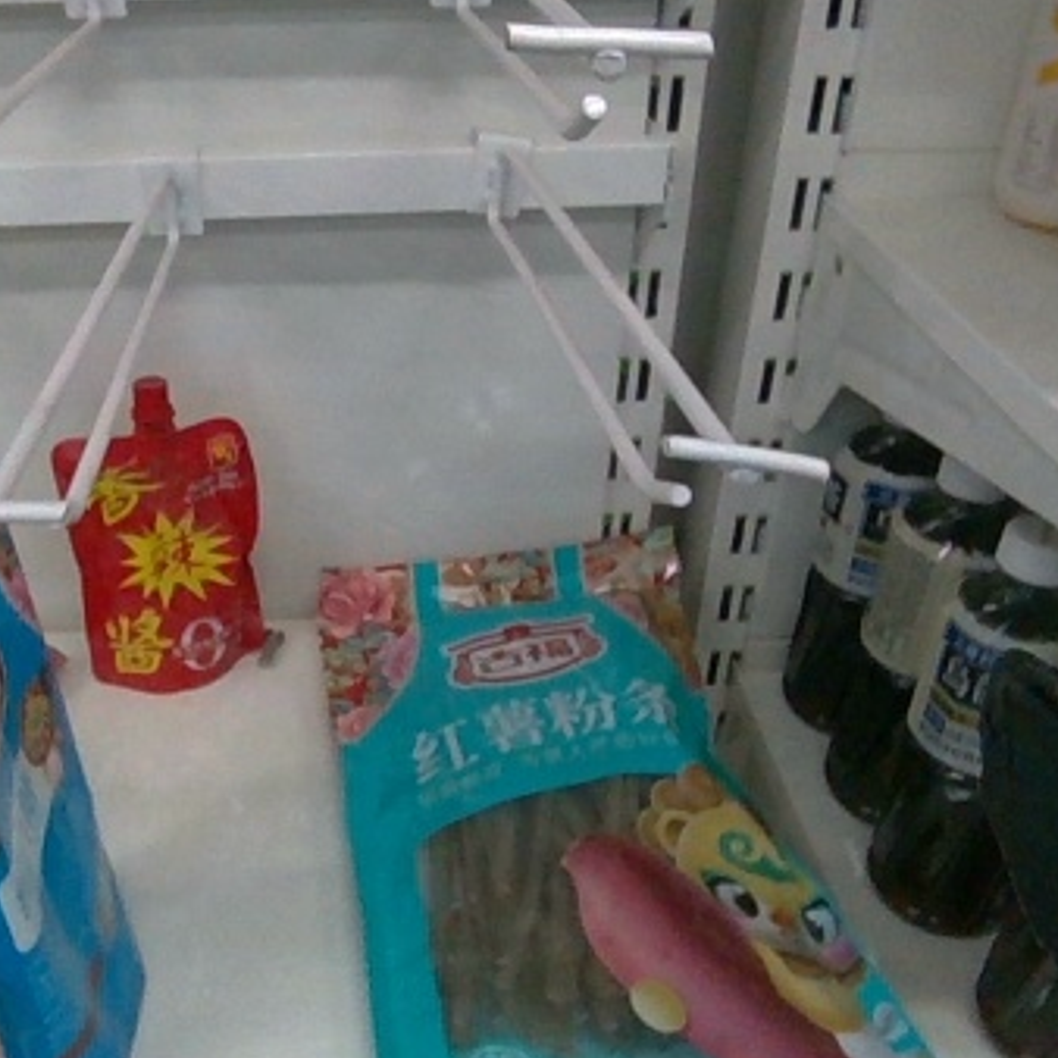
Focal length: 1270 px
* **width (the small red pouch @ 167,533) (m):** 0.094
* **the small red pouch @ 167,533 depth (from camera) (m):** 0.633
